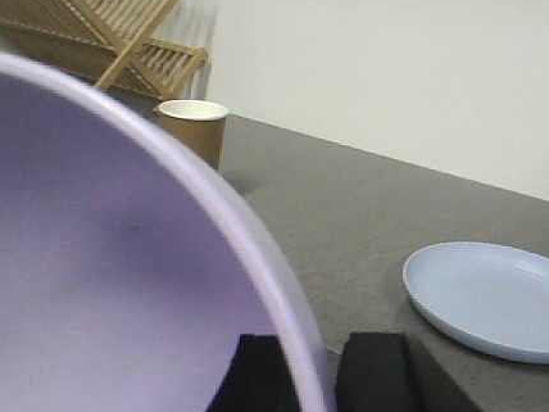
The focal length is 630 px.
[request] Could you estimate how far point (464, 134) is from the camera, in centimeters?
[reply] About 108.0 cm from the camera.
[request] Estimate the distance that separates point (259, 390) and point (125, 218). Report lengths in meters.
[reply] That's roughly 0.065 m.
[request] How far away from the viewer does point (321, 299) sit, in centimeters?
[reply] The depth is 66.5 cm.
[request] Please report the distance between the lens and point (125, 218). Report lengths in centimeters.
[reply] Somewhere near 14.5 cm.
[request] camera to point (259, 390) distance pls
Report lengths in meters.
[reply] Depth: 0.094 m.
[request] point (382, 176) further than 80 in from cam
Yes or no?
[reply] no
